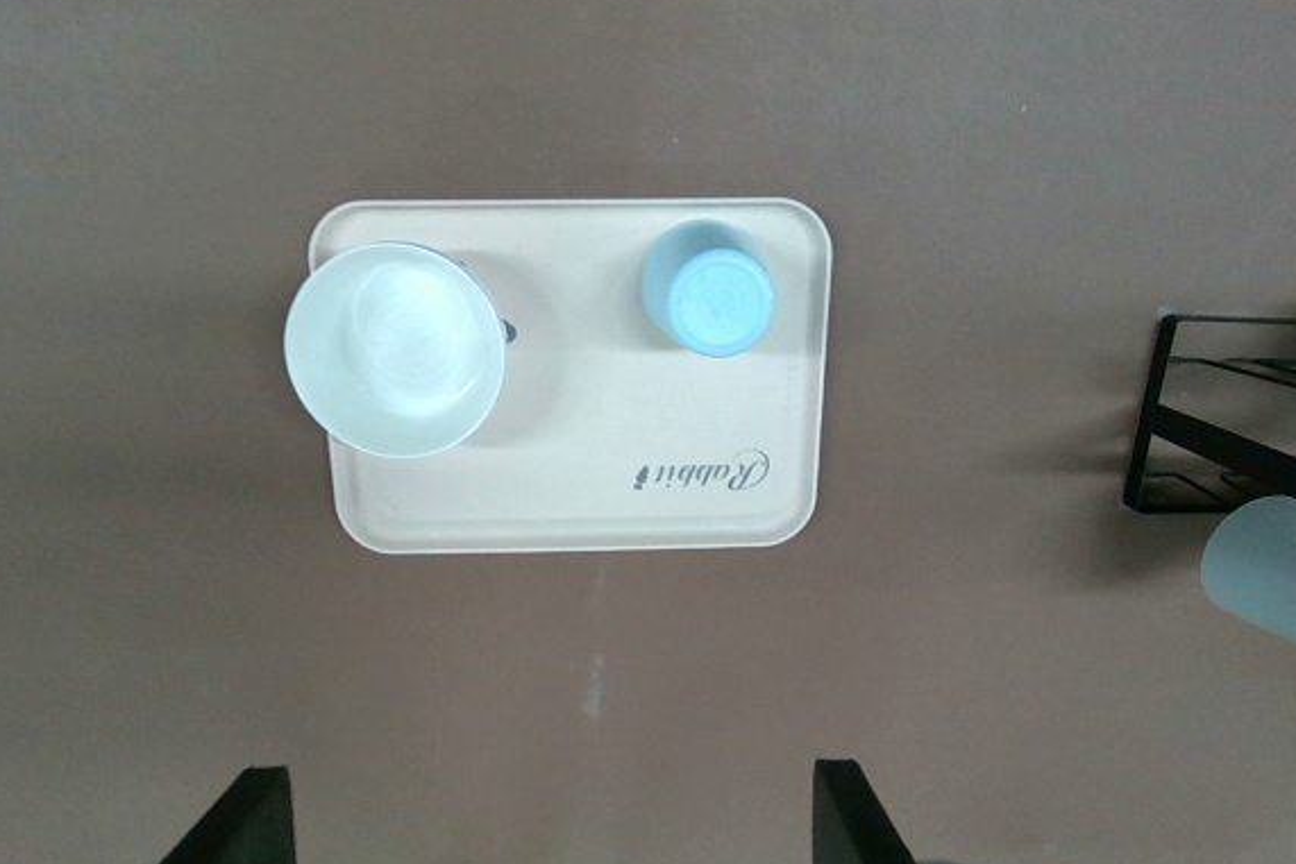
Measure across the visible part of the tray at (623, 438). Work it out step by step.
True size ≈ 22.0 cm
Opposite edges: (569, 203), (572, 550)
Size in pixels = √((572 - 569)² + (550 - 203)²) = 347 px
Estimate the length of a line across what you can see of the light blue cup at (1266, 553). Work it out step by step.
True size ≈ 7.1 cm
Opposite edges: (1266, 500), (1266, 629)
Size in pixels = 629 - 500 = 129 px
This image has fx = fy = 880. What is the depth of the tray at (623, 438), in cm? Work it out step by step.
Distance from the camera = focal length · true size / size in pixels = 880 · 22.0 / 347 = 55.8 cm
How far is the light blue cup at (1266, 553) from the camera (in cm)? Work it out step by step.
Distance from the camera = focal length · true size / size in pixels = 880 · 7.1 / 129 = 48.4 cm
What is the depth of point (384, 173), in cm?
50.7
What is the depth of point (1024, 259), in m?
0.54
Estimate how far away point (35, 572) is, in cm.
57.6
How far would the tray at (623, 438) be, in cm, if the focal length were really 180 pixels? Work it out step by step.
Distance from the camera = focal length · true size / size in pixels = 180 · 22.0 / 347 = 11.4 cm
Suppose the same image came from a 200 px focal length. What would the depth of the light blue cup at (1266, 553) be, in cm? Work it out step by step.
Distance from the camera = focal length · true size / size in pixels = 200 · 7.1 / 129 = 11.0 cm
